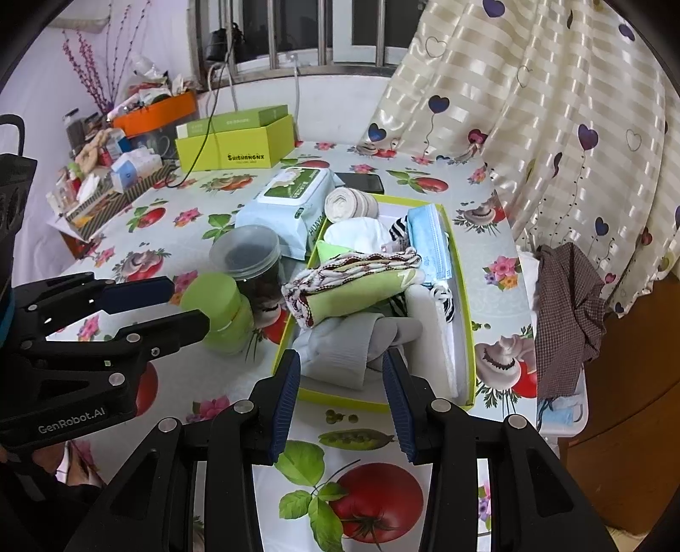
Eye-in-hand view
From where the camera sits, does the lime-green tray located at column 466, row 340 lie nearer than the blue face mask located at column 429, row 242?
yes
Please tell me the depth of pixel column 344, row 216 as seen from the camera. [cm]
approx. 29.3 centimetres
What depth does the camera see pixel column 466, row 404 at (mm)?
approx. 165 millimetres
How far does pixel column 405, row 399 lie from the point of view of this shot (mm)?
approx. 84 millimetres
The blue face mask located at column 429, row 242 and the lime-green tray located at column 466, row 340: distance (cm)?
approx. 9.9 centimetres
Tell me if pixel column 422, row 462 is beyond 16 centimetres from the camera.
no
